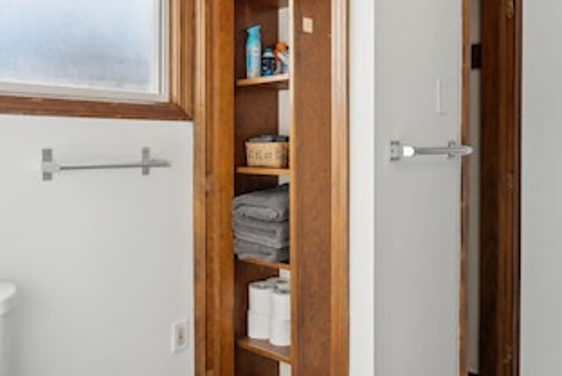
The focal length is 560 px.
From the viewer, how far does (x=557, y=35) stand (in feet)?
7.23

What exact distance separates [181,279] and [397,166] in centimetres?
93

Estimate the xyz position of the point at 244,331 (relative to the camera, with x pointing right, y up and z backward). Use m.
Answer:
(-0.15, -0.57, -2.28)

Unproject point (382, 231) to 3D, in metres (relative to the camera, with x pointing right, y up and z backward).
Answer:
(0.29, -0.12, -1.60)

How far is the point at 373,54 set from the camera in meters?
1.52

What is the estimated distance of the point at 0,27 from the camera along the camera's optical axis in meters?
1.58

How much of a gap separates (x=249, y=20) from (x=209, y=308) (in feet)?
3.76

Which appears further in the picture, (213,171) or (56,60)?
(213,171)

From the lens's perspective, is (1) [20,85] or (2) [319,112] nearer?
(1) [20,85]

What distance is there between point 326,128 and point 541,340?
1260mm

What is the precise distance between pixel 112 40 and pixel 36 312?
91cm

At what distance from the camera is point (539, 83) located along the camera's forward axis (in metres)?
2.27

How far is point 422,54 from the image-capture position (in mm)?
1719

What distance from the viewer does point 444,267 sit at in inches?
75.1

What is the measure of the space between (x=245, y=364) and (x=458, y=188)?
1.10 m

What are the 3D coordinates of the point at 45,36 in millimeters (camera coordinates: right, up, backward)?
(-735, 474, -1684)

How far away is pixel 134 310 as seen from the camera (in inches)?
76.5

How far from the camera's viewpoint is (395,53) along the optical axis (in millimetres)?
1603

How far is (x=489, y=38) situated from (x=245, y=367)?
169 cm

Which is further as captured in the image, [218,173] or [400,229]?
[218,173]

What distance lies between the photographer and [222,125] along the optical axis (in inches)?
81.3
